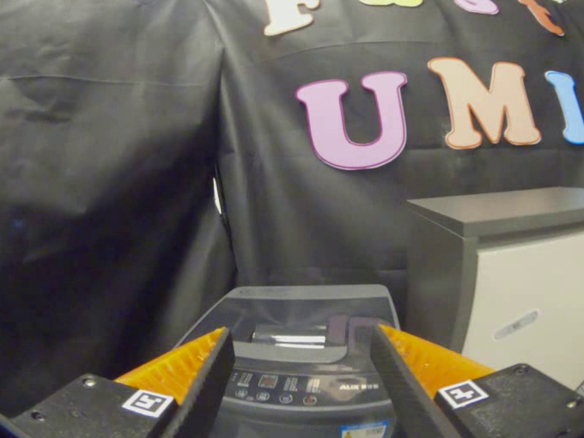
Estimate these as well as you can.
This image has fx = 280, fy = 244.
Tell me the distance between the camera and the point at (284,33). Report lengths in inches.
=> about 23.0 in
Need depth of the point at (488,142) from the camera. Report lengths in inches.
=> about 20.9 in
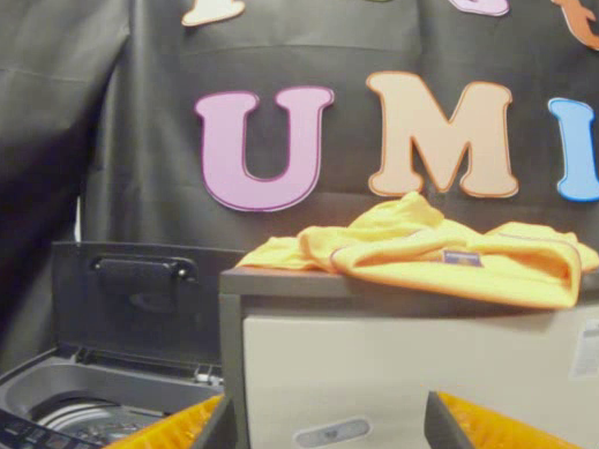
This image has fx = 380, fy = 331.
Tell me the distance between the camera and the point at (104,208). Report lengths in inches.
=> about 28.8 in
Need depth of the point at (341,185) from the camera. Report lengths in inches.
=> about 28.6 in
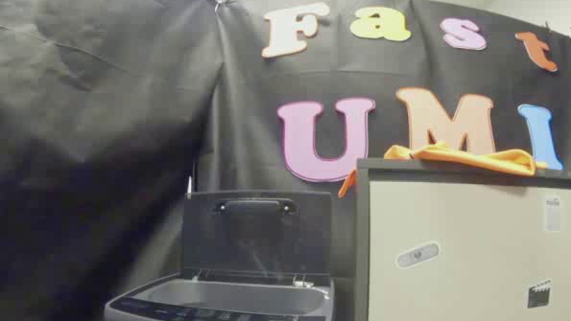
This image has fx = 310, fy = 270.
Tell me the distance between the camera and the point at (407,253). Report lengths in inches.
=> about 13.5 in
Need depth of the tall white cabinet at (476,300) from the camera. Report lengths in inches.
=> about 12.1 in
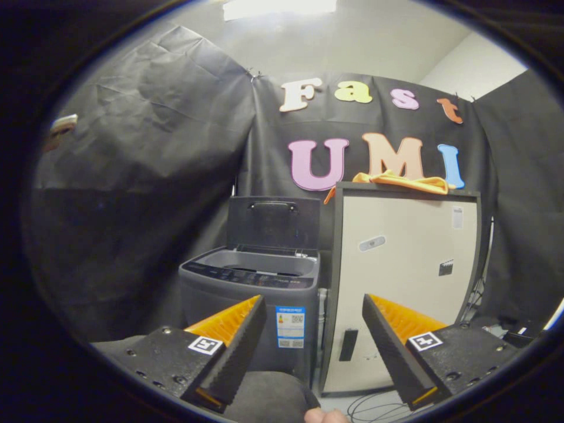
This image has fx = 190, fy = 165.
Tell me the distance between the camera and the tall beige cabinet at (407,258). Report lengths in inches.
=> about 12.6 in
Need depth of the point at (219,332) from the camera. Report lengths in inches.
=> about 3.4 in
